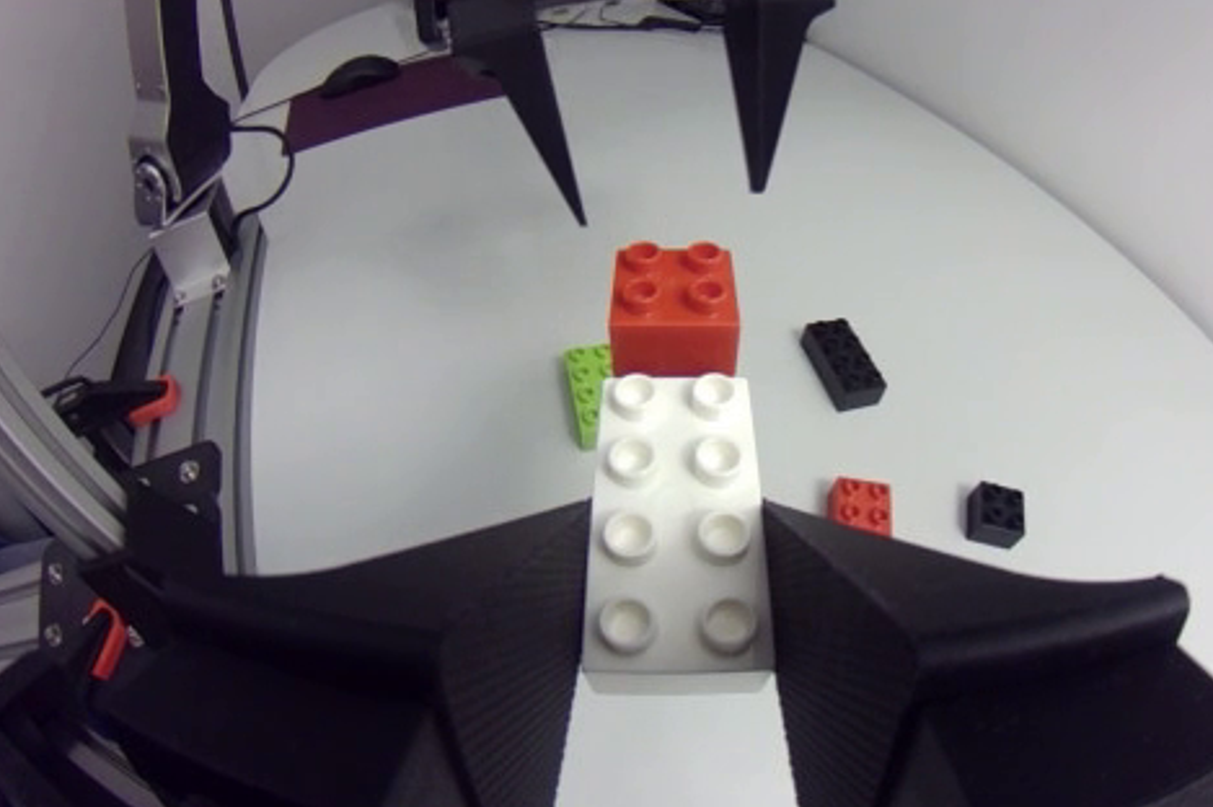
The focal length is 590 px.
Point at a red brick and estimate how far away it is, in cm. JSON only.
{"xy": [676, 311], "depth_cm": 15.1}
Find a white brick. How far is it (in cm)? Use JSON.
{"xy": [691, 534], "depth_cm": 10.6}
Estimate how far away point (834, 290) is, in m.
0.448
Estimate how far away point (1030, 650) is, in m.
0.036
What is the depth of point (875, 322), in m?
0.426
